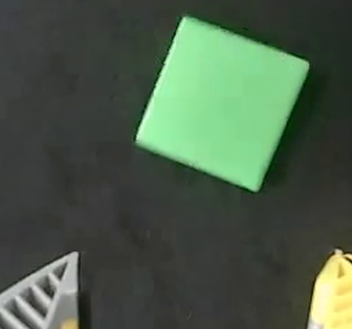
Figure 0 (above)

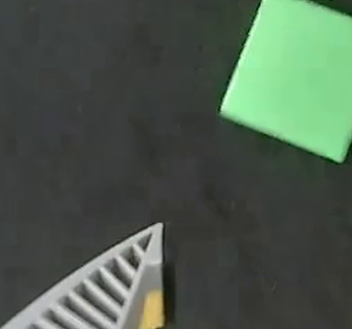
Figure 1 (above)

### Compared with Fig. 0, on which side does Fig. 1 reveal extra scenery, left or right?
left

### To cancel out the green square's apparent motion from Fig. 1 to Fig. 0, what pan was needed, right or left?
left

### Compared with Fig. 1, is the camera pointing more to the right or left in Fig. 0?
right

